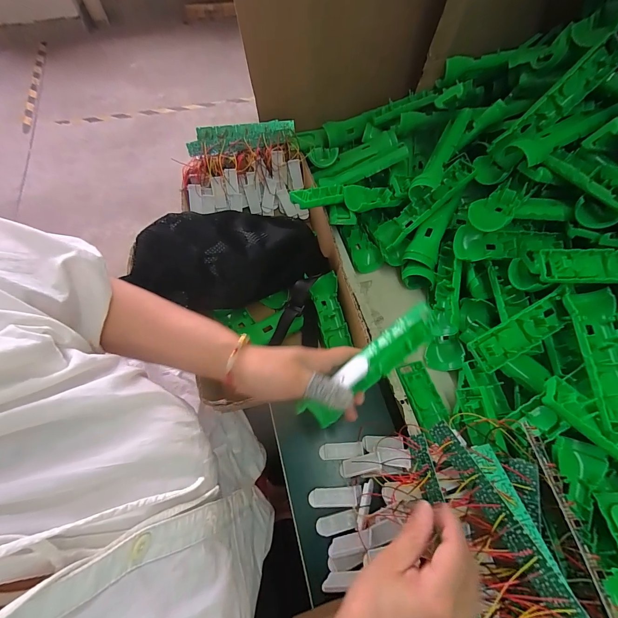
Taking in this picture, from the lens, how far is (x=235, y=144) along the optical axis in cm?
51.7

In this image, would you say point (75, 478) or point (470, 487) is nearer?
point (75, 478)

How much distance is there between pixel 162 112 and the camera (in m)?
1.42

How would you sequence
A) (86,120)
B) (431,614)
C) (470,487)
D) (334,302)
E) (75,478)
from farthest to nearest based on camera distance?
(86,120)
(334,302)
(470,487)
(431,614)
(75,478)

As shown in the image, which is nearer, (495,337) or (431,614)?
(431,614)

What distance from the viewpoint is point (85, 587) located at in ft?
0.51

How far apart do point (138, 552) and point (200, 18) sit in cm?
202.3

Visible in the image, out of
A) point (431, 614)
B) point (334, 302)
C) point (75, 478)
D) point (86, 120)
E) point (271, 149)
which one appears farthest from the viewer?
point (86, 120)

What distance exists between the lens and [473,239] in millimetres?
426

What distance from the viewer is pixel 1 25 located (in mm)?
1097

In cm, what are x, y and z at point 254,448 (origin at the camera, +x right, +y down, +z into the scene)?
(-8.3, 21.2, 47.7)

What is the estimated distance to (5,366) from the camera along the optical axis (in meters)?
0.16

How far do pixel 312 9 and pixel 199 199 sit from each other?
16.99 inches

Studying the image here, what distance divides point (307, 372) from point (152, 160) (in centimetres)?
151.5

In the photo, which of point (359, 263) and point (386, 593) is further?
point (359, 263)

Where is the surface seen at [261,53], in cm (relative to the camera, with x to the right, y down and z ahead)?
(-11.3, -60.5, 74.4)

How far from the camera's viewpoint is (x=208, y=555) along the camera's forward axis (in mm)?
232

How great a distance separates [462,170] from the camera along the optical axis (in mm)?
441

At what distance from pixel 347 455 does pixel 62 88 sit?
67.03 inches

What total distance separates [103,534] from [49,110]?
166.0cm

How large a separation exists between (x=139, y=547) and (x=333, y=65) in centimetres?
87.9

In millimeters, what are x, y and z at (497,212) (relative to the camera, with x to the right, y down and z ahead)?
(246, -126, 410)

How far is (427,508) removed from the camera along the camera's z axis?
0.851ft
